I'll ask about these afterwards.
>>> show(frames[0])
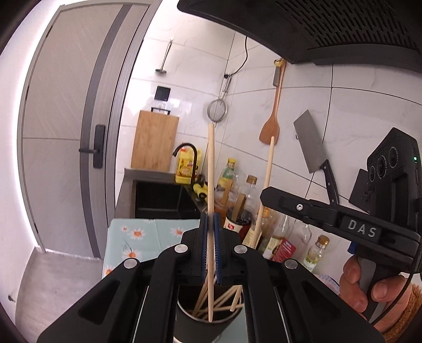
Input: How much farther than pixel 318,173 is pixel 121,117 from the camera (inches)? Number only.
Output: 17.2
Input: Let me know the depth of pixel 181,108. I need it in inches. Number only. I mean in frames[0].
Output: 37.5
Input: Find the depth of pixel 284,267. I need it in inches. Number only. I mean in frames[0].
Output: 2.5
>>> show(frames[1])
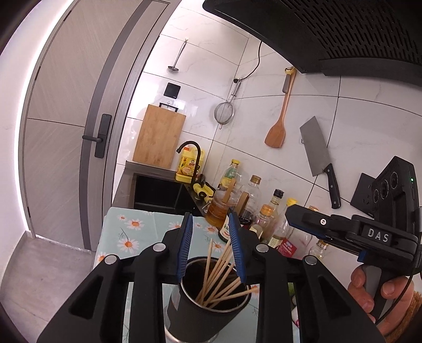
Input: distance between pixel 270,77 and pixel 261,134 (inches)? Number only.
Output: 12.4
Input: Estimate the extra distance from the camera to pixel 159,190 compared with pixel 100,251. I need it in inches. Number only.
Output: 26.7
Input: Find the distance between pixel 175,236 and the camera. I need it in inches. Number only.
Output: 3.7
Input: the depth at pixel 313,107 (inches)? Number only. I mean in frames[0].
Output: 16.0
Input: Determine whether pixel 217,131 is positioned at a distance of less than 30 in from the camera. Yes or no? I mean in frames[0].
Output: no
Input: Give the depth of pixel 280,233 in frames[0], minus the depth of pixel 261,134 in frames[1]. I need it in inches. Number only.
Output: -9.8
